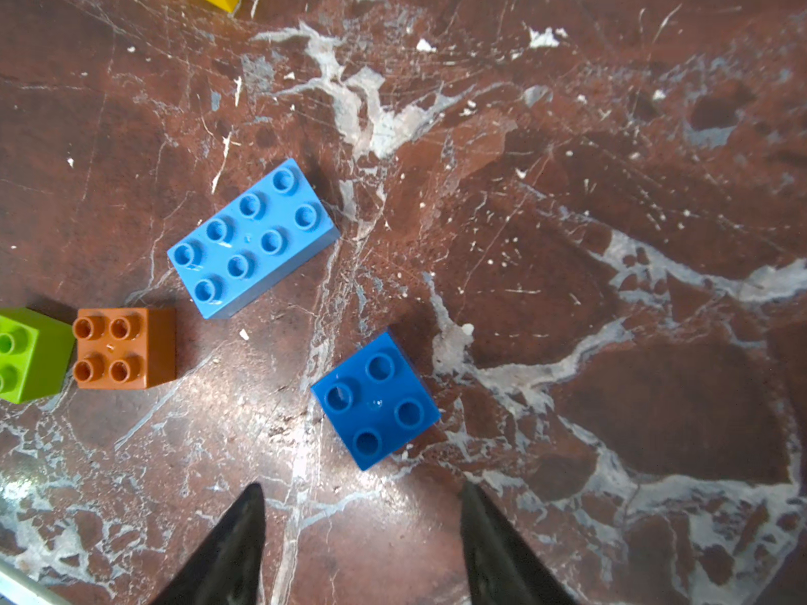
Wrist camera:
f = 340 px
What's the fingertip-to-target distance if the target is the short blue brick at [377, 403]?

3 cm

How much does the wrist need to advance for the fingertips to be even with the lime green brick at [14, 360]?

6 cm

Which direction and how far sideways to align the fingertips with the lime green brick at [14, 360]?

left: 15 cm

